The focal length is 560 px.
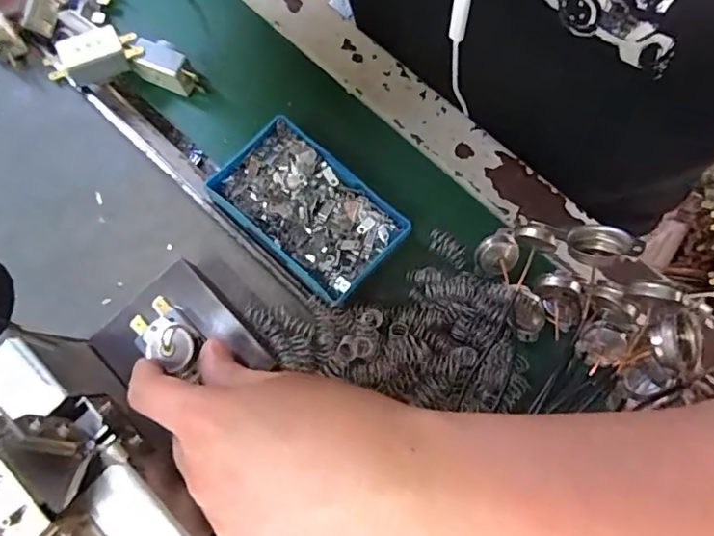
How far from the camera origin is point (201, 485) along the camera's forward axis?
22.0cm

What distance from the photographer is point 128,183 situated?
35.0 cm

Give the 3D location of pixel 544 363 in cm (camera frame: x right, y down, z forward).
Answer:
(11.2, 5.7, 32.9)

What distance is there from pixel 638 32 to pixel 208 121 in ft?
0.891

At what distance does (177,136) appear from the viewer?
0.401 m

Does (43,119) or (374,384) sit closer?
(374,384)

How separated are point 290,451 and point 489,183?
231mm

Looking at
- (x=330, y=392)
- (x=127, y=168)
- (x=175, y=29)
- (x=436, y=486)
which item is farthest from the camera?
(x=175, y=29)

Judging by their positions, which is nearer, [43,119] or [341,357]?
[341,357]

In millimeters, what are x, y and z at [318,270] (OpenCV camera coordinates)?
(-24, 2, 346)

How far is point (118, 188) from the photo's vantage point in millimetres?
348

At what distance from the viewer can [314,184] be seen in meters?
0.357

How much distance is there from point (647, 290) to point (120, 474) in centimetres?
24.3

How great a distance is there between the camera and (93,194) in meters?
0.345

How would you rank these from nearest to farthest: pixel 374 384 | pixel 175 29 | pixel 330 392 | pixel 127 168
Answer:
1. pixel 330 392
2. pixel 374 384
3. pixel 127 168
4. pixel 175 29

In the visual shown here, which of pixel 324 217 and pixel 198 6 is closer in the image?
pixel 324 217

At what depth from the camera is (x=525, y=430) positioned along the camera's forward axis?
199 millimetres

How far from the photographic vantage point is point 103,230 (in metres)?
0.341

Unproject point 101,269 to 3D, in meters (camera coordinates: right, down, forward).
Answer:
(-0.153, 0.001, 0.335)

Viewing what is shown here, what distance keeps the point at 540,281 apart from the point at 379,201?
0.356 ft

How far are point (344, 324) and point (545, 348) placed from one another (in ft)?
0.402

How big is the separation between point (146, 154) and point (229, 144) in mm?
55

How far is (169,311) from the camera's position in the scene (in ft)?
0.981
